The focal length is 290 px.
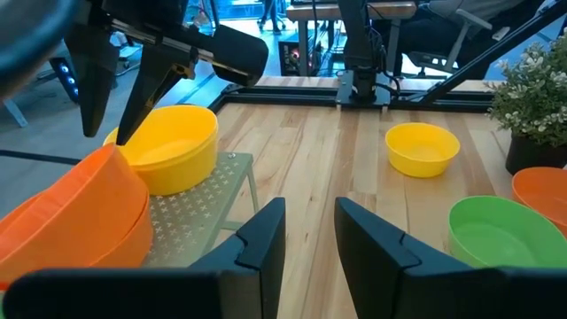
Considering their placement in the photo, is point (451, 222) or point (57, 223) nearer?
point (57, 223)

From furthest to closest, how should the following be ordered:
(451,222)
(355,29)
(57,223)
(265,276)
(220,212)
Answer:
(355,29)
(451,222)
(220,212)
(57,223)
(265,276)

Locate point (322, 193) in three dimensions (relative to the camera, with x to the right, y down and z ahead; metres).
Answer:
(0.061, 0.052, 0.479)

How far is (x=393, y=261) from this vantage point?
0.200 feet

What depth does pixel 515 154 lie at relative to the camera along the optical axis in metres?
0.46

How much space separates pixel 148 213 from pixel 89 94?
4.05 inches

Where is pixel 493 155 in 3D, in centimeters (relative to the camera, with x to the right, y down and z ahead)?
(38.0, -1.3, 51.9)

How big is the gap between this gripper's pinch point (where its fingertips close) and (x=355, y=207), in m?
0.02

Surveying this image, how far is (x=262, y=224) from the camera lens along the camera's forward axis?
80 millimetres

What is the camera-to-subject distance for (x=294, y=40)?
8.508ft

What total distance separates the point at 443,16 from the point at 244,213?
2.25 meters

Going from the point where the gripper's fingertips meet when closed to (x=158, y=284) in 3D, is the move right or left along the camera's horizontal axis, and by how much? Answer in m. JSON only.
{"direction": "left", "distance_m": 0.026}

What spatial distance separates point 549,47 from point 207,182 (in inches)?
18.53

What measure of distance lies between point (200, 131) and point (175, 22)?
0.509 ft

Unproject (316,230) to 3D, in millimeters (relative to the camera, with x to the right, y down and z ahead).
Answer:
(46, 100, 419)

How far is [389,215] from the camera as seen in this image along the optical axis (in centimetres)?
43.0

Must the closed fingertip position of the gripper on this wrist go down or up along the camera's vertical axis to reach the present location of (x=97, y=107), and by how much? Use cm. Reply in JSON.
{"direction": "up", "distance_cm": 5.8}

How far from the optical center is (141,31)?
202mm

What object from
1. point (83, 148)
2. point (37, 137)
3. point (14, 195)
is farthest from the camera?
point (37, 137)

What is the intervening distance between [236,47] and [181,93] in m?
3.24

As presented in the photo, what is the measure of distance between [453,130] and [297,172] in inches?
13.64

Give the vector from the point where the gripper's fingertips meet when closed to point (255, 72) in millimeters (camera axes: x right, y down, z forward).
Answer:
(-31, -83, 93)

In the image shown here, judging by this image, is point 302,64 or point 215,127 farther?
point 302,64

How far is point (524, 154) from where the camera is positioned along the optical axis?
43.6 cm

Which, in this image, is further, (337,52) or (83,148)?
(337,52)

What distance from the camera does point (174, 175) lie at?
0.28m

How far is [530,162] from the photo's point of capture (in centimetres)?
43.7
